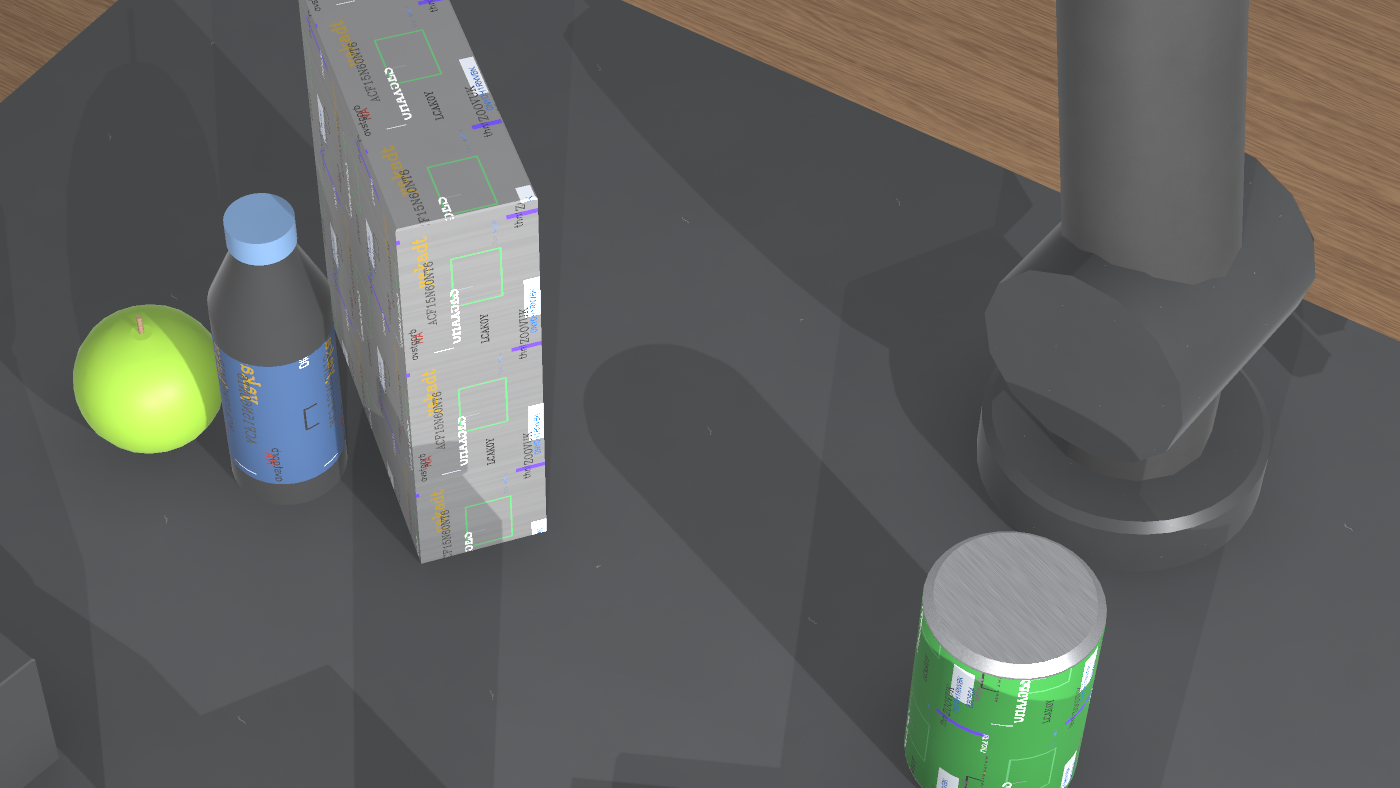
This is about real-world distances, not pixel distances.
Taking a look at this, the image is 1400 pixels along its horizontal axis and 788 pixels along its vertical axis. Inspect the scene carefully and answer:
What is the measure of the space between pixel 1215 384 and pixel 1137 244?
7.6 centimetres

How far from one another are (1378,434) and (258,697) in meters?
0.533

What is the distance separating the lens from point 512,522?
1350 mm

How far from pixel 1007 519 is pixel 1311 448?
15.4cm

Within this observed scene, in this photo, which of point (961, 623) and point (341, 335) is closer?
point (961, 623)

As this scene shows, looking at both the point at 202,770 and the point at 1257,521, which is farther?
the point at 1257,521

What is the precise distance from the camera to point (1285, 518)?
1.378m

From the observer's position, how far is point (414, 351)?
1.243m

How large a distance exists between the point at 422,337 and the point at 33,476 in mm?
244

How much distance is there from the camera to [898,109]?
2.915 m

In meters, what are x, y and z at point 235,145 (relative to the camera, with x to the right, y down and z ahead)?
(-0.235, -0.126, 1.522)

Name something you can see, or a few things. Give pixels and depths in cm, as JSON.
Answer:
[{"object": "box", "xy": [430, 267], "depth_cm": 121.0}, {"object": "can", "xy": [1003, 664], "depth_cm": 118.5}]

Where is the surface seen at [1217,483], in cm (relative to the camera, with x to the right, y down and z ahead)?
(23.1, 4.0, 134.5)

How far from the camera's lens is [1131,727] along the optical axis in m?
1.300

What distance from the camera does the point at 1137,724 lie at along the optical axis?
1.301 m

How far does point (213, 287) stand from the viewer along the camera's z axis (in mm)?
1296

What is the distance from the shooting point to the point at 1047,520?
4.408 ft

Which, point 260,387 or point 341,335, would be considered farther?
point 341,335
